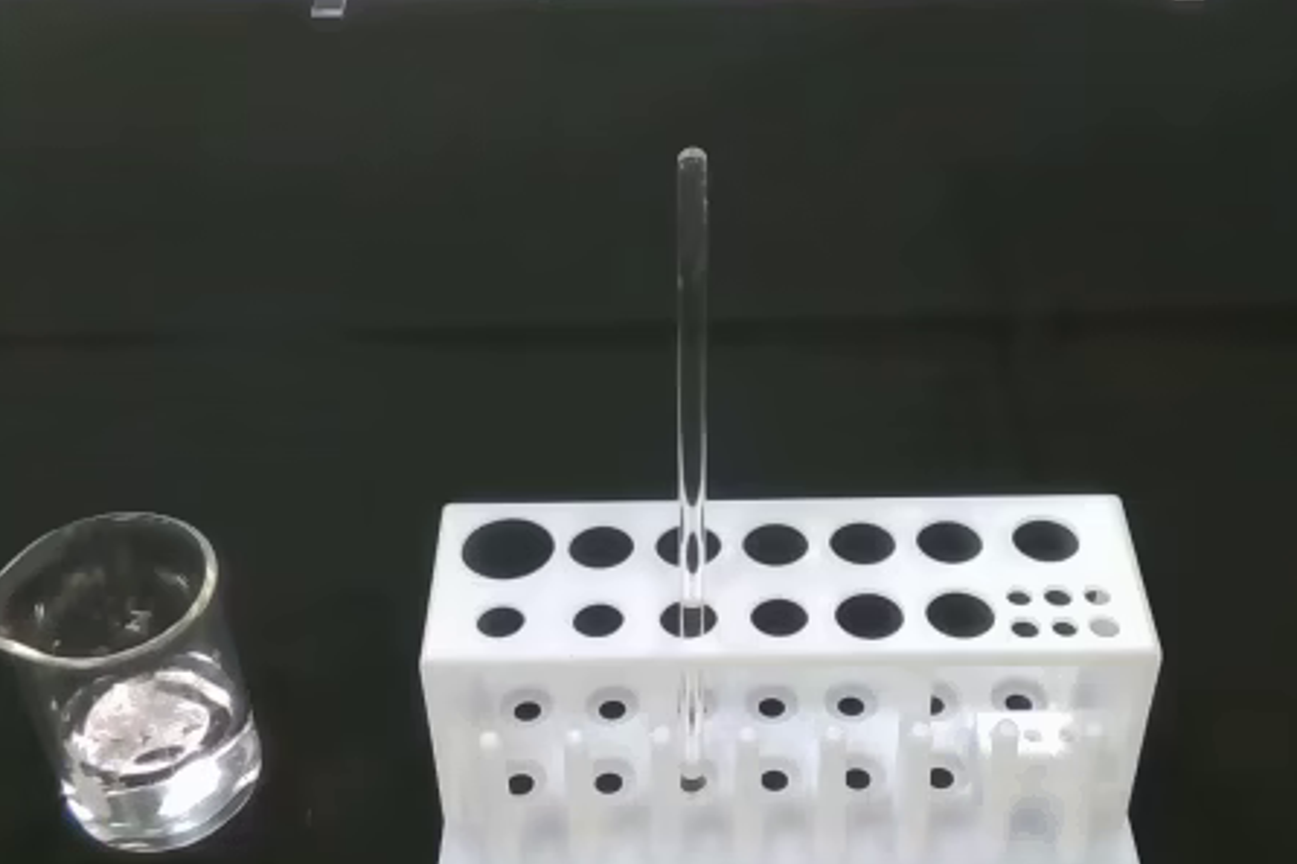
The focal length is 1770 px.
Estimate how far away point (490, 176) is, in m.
0.898
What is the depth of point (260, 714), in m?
0.639
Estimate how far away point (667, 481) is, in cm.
72.9
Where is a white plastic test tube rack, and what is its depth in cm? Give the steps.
Location: (929, 673)
Opposite edges: (429, 710), (1150, 699)
Size in the image = sqrt((1150 - 429)**2 + (710 - 699)**2) = 721 px
True size ~ 22.6 cm
Distance = focal length * true size / size in the image = 1770 * 22.6 / 721 = 55.5 cm
